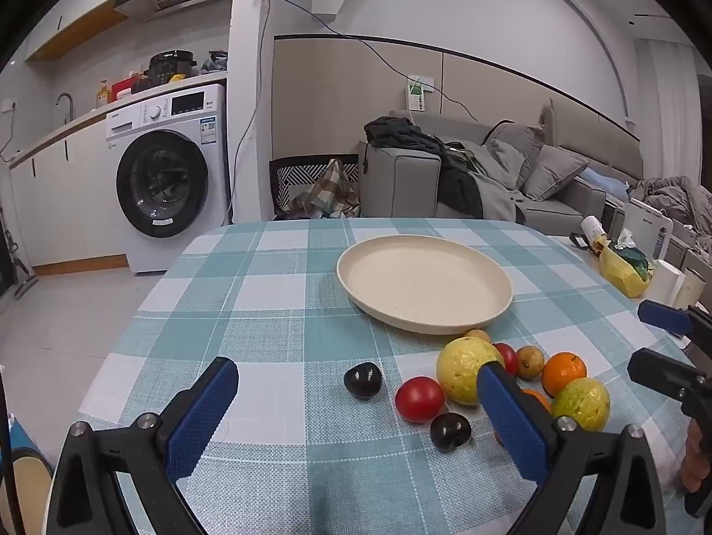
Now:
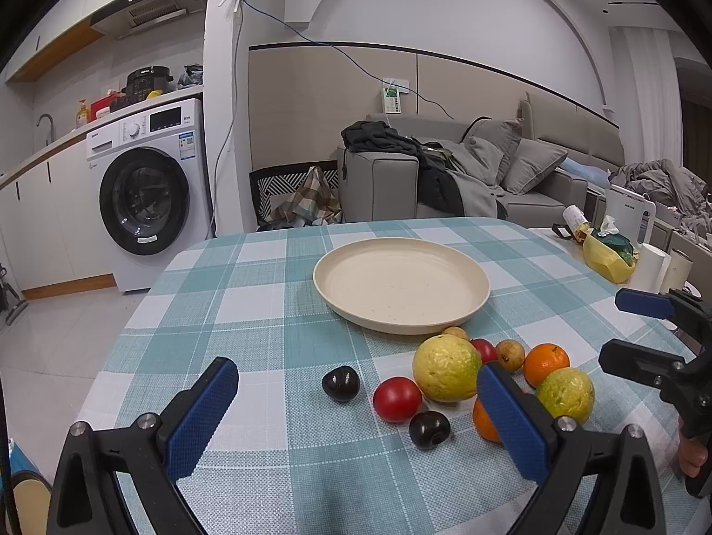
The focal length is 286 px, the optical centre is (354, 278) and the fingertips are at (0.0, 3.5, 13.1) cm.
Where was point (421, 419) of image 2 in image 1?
[443, 420]
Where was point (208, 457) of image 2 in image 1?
[222, 449]
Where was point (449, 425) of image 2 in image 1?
[469, 428]
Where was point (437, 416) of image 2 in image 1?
[458, 418]
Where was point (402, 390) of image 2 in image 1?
[426, 390]
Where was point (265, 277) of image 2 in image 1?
[286, 267]
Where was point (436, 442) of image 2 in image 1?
[456, 445]
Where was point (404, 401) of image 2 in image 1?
[427, 401]
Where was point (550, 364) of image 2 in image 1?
[569, 373]
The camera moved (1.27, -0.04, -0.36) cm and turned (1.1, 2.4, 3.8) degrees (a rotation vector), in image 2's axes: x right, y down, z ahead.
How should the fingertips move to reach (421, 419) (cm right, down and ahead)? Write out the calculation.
Same point in image 1: (443, 420)
Lens distortion: too large to triangulate
Estimated depth ≈ 15.4 cm
Right of the camera ≈ 4.0 cm
Down from the camera ≈ 8.5 cm
Offset = (right, down, depth) − fingertips = (4.0, 8.5, 15.4) − (0.0, 3.5, 13.1) = (4.0, 5.0, 2.3) cm
If I closed now, would that point be between the fingertips? no
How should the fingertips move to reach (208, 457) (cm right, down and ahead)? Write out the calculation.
Same point in image 1: (222, 449)
Lens distortion: too large to triangulate
Estimated depth ≈ 14.1 cm
Right of the camera ≈ -9.5 cm
Down from the camera ≈ 11.7 cm
Offset = (right, down, depth) − fingertips = (-9.5, 11.7, 14.1) − (0.0, 3.5, 13.1) = (-9.5, 8.2, 1.0) cm
If I closed now, would that point be between the fingertips? no
